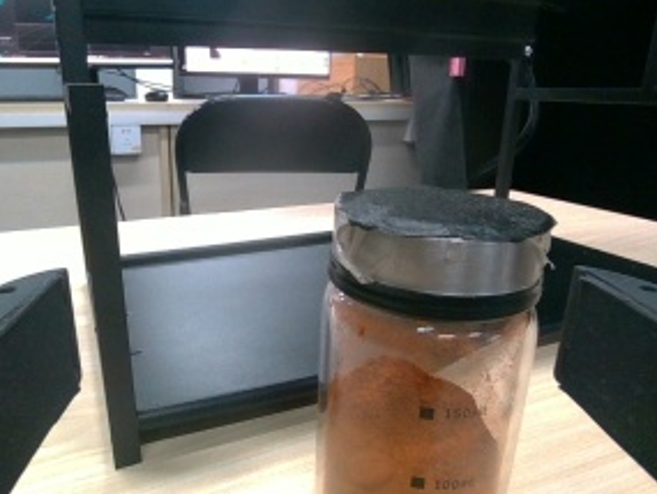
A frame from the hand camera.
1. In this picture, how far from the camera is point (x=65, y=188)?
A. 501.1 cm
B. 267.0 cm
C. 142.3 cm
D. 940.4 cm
C. 142.3 cm
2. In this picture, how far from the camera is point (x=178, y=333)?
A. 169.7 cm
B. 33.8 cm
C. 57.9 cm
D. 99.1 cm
B. 33.8 cm
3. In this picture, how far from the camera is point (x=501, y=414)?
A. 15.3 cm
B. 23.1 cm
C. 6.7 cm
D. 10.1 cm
A. 15.3 cm
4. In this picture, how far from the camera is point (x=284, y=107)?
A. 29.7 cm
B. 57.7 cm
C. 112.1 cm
C. 112.1 cm
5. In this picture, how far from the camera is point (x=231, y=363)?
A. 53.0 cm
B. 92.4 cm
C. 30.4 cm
C. 30.4 cm
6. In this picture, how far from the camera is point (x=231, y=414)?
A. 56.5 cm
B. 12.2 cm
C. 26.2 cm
C. 26.2 cm
